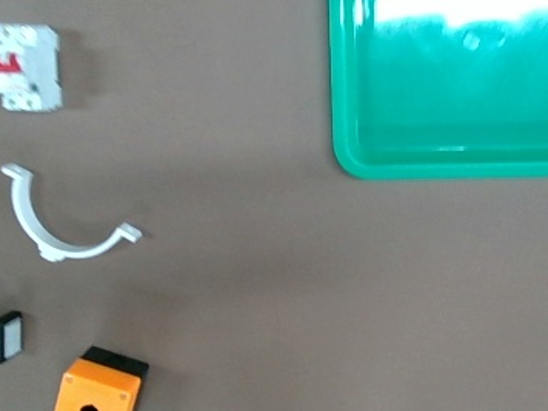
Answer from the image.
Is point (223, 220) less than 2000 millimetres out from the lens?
Yes.
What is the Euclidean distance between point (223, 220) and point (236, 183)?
43 millimetres.
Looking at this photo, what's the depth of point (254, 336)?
669 millimetres.
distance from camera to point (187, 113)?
623 millimetres.
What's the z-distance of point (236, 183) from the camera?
632 millimetres.
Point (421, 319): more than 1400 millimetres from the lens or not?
No.
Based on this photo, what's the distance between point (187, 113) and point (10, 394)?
403 millimetres.
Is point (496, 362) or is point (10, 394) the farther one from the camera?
Point (10, 394).
